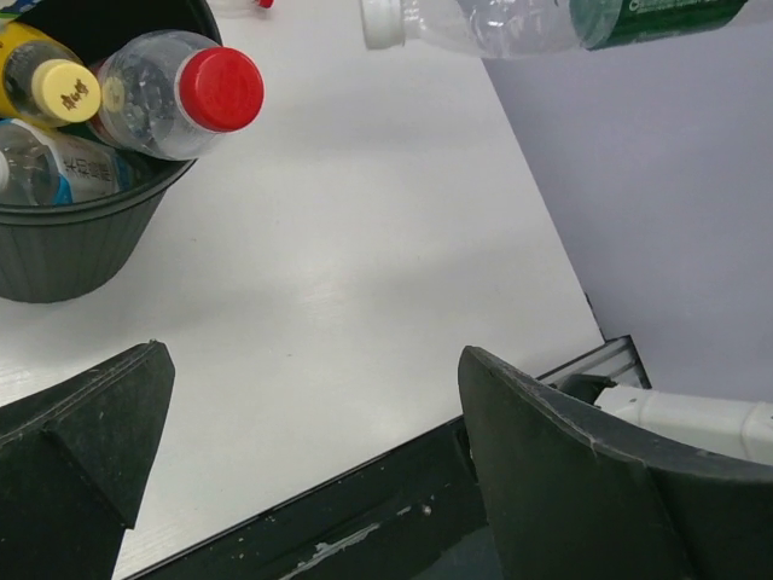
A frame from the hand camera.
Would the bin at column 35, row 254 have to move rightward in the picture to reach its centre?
yes
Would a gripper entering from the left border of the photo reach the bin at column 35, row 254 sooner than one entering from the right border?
yes
